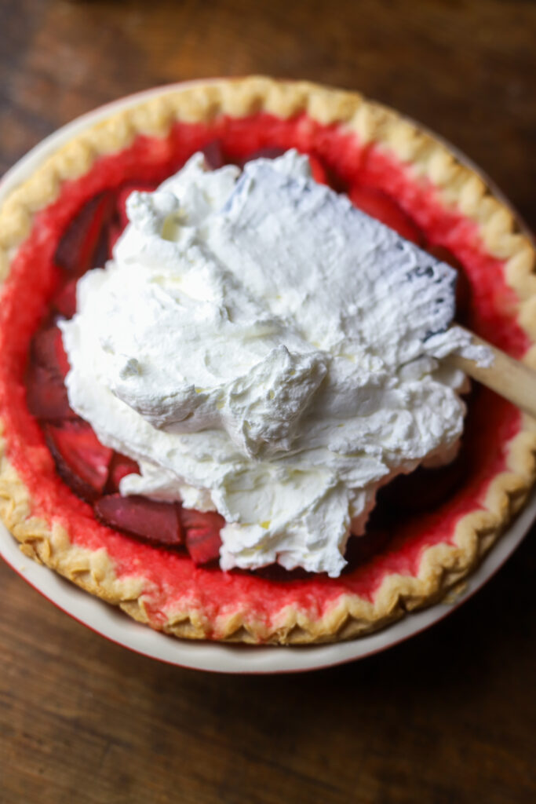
checking depth order, the strawberry slice located at (x=47, y=377) or the white whipped cream swirl nearer the camera? -> white whipped cream swirl
How far off is the point at (x=107, y=549) from whoever took this picture (inches)? Just the number. -> 18.0
Compute the depth of the point at (x=221, y=333) in camera coordinates. I need it in inches. Just the number. -> 16.7
